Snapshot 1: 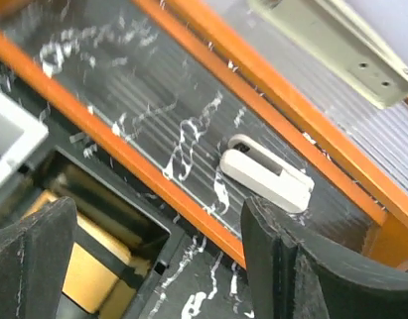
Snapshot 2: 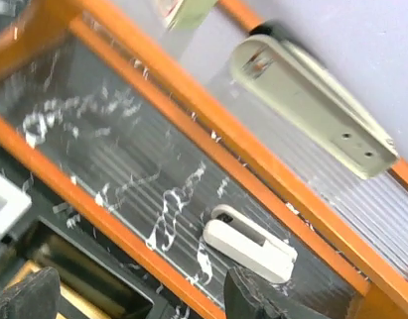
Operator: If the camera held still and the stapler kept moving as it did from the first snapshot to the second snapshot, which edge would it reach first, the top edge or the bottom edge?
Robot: the bottom edge
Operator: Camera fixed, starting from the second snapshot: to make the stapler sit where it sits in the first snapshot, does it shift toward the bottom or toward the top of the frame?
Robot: toward the top
